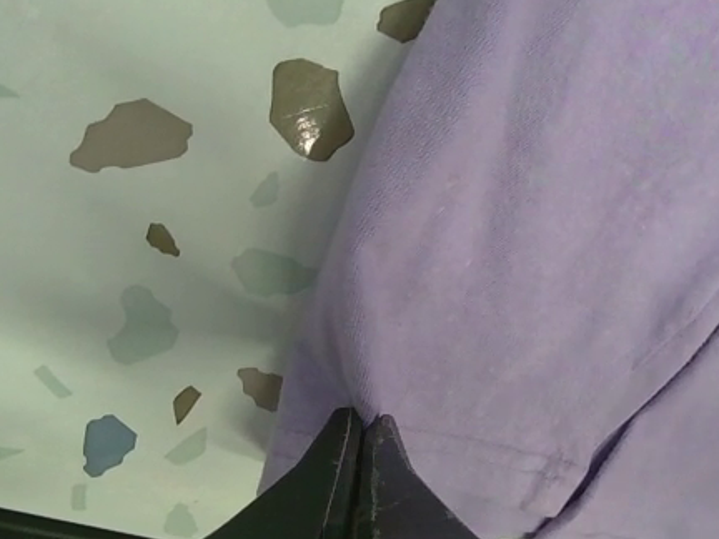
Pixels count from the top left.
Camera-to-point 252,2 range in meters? 0.118 metres
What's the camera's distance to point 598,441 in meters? 0.204 metres
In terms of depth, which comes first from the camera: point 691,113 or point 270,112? point 270,112
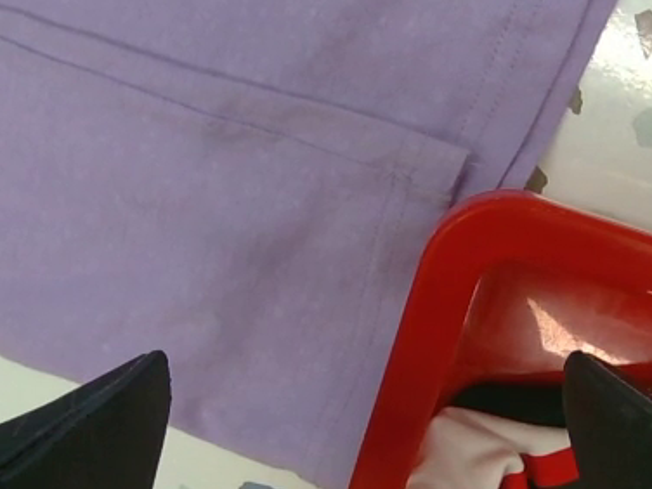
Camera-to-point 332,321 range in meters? 0.242 metres
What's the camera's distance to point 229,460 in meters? 0.265 metres
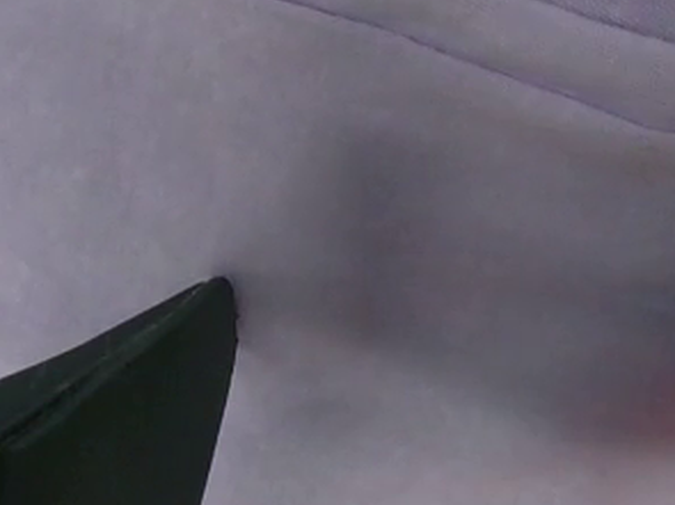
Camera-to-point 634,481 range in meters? 0.169 metres
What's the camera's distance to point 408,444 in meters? 0.173 metres
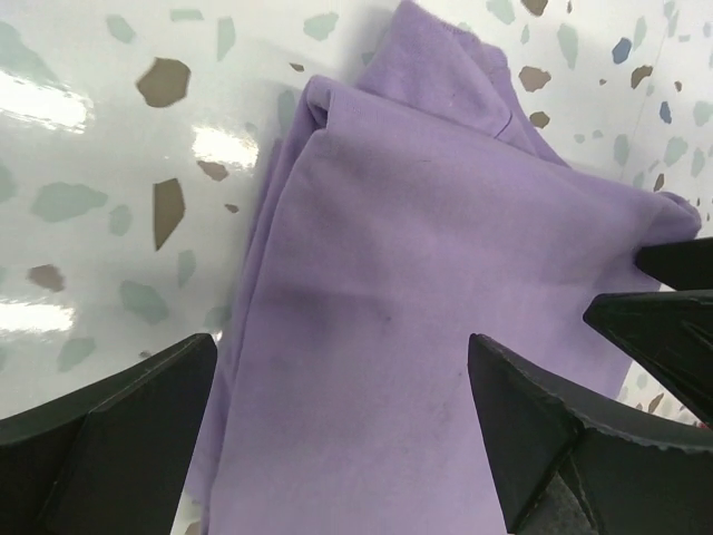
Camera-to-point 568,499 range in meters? 0.079 metres
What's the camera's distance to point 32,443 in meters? 0.066 metres
